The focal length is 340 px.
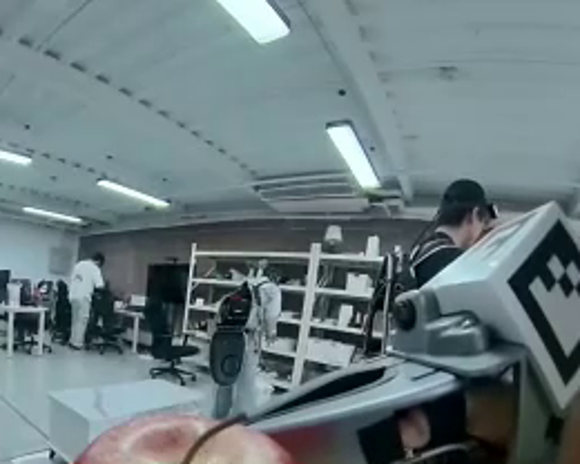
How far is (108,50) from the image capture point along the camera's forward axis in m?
2.360

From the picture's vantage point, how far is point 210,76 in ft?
9.221

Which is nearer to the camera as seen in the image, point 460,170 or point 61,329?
point 460,170

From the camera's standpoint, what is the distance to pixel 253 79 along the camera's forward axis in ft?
9.366

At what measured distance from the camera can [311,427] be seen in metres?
0.130

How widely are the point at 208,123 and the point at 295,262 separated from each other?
2.171 metres

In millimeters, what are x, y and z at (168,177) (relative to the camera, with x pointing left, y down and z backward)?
(1737, -879, -4977)

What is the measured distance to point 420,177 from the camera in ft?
14.198

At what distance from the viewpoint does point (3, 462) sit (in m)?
1.177

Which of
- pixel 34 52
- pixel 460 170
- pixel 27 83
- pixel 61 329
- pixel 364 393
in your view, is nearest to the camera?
pixel 364 393

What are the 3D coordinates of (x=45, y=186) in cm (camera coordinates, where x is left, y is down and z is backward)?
(383.5, -101.7, -476.9)

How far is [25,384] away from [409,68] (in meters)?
4.455

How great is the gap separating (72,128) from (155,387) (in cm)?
304.6

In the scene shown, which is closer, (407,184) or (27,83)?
(27,83)

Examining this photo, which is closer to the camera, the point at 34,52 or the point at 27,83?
the point at 34,52

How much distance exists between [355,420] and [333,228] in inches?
171.39

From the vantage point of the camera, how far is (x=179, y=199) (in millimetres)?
5509

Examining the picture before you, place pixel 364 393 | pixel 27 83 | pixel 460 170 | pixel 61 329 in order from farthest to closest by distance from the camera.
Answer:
pixel 61 329, pixel 460 170, pixel 27 83, pixel 364 393

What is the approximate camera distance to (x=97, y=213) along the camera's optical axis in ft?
17.497

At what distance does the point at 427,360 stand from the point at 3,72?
3.518 metres

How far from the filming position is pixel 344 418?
0.130m

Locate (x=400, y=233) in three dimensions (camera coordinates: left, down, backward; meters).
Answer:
(-1.395, -0.021, -4.557)

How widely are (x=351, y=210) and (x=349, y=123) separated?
2.138 meters
